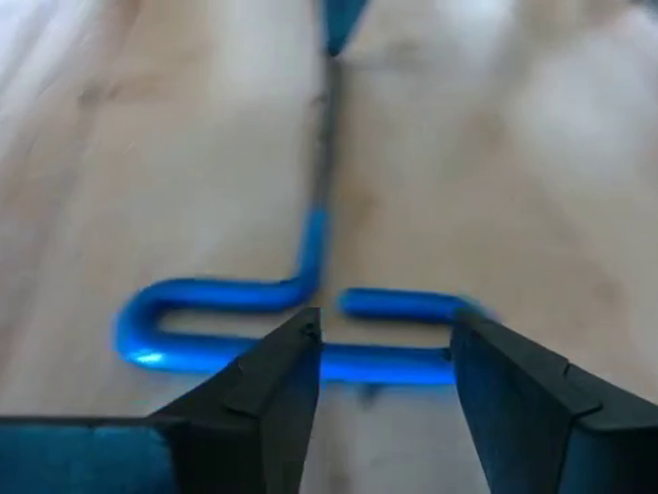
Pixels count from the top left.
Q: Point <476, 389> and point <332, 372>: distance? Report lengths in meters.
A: Around 0.043 m.
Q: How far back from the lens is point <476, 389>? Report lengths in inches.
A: I'd estimate 3.4 in.
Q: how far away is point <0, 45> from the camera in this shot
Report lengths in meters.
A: I'd say 0.229 m.
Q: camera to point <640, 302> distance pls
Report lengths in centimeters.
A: That's 14.0 cm.
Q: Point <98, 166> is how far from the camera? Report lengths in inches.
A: It's roughly 6.9 in from the lens.
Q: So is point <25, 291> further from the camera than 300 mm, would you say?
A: no
